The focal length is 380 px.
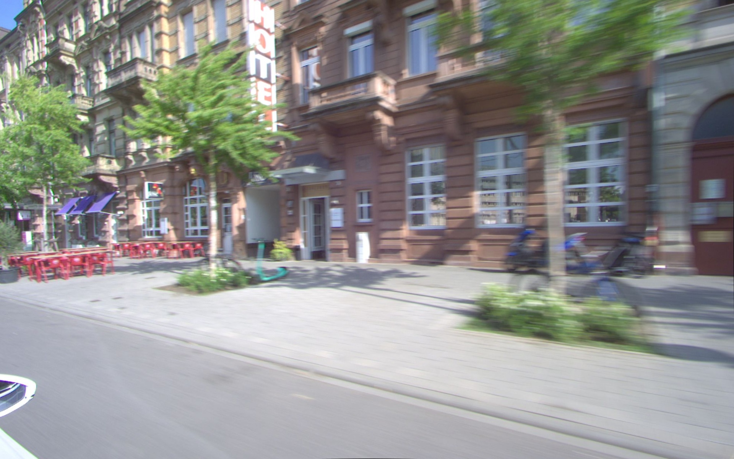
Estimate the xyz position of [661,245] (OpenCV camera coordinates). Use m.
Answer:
(6.84, 0.21, 8.74)

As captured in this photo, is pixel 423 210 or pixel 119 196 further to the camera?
pixel 119 196

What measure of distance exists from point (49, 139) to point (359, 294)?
15.6 m

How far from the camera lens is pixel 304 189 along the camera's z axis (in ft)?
49.5

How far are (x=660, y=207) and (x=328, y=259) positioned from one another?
33.7 ft

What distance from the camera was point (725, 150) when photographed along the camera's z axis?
839cm

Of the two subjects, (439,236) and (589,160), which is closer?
(589,160)

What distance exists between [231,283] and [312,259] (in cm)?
523

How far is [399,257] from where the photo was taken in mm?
12406

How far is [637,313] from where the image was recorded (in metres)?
5.12

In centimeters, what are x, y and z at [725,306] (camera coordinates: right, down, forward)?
(569, 107, 597)

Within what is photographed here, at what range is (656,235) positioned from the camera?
8772 mm

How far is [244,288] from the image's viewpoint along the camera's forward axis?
931 centimetres

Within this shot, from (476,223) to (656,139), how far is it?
467 centimetres

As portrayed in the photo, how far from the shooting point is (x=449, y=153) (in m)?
11.5

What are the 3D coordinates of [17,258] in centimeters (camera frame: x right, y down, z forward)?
(-1221, 73, 1309)

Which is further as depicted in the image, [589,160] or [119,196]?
[119,196]

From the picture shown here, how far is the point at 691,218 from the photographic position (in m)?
8.76

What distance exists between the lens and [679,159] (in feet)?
28.1

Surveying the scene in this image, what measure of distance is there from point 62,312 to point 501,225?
1087cm

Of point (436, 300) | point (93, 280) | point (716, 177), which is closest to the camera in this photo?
point (436, 300)

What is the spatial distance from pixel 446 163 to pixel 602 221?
4425 mm

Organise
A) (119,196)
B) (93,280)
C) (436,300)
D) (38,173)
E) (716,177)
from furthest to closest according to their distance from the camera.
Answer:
1. (119,196)
2. (38,173)
3. (93,280)
4. (716,177)
5. (436,300)
